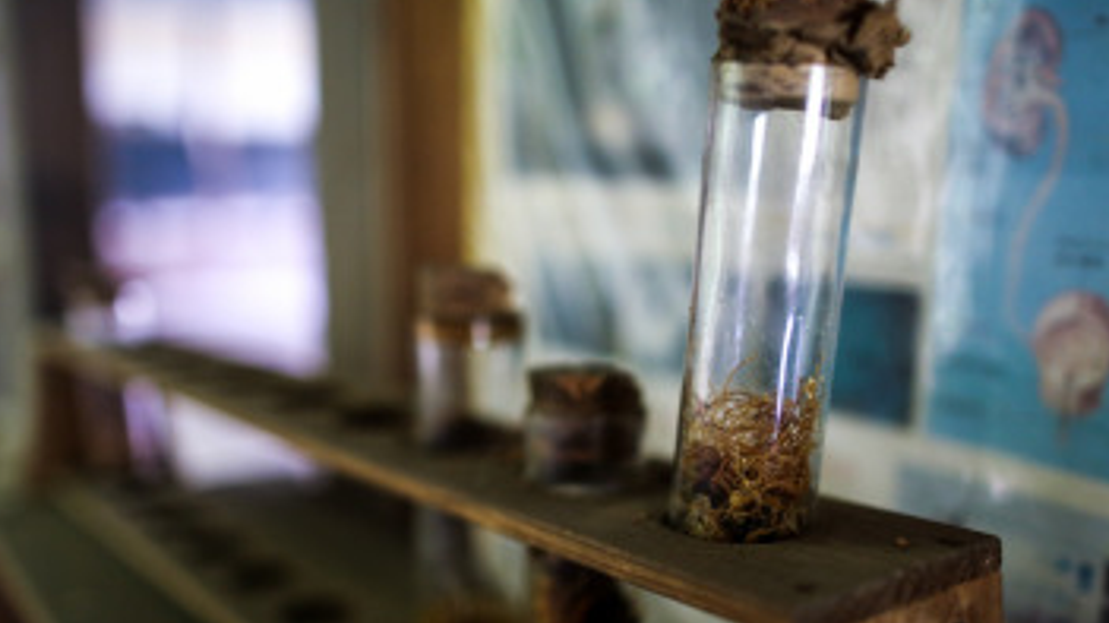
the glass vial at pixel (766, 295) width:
0.036 meters.
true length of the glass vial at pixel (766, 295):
0.121 meters.
